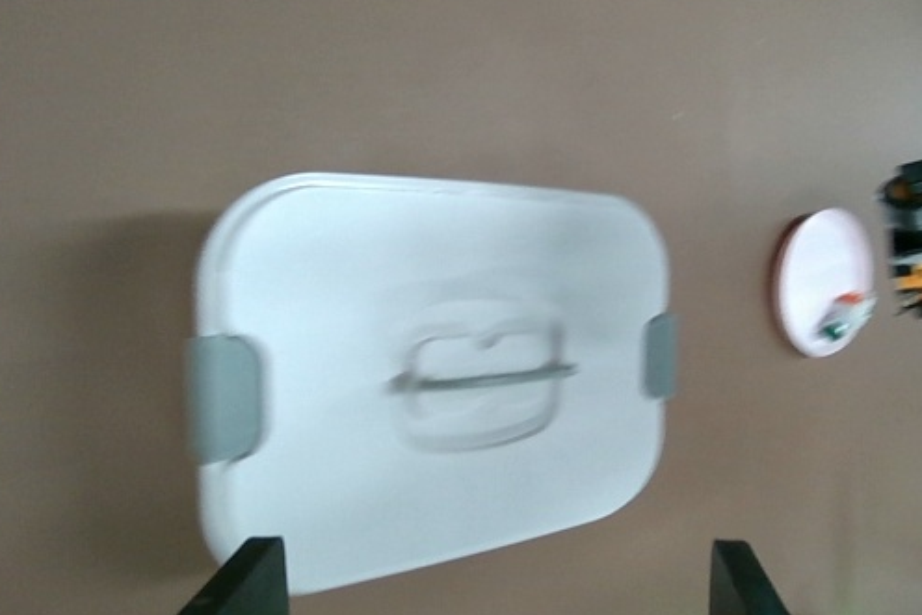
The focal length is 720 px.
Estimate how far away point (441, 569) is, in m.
0.628
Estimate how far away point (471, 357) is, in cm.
45.5
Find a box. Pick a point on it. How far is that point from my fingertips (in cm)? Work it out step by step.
Where the fingertips would meet: pixel (497, 579), depth: about 16.4 cm
Box: pixel (352, 281), depth: about 40.5 cm
Ahead = object depth - fingertip depth = 40.5 - 16.4 = 24.1 cm
Right of the fingertips: about -9.7 cm
Down from the fingertips: about -7.7 cm
Distance = sqrt(ahead^2 + right^2 + down^2) = sqrt(24.1^2 + (-9.7)^2 + (-7.7)^2) = 27.1 cm
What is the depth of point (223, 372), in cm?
36.4
